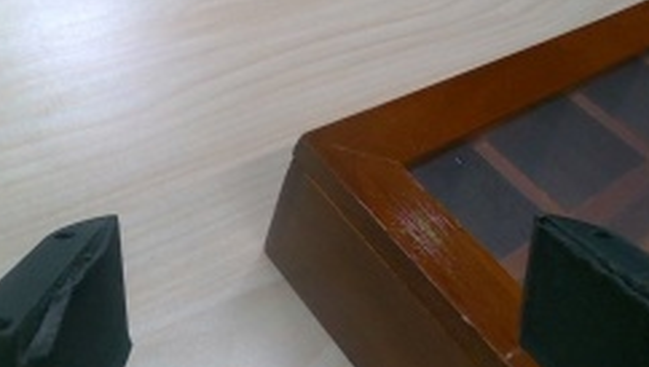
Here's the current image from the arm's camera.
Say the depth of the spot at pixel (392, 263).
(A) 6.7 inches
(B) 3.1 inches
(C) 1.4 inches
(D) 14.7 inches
A
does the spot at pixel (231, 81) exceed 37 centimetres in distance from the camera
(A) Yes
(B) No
B
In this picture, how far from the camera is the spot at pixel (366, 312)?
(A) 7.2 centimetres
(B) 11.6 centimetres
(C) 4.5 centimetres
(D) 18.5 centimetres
D
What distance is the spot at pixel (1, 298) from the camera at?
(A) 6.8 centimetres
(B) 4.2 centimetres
A
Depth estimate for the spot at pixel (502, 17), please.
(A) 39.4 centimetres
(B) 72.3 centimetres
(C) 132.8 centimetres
A
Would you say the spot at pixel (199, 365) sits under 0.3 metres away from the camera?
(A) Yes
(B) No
A
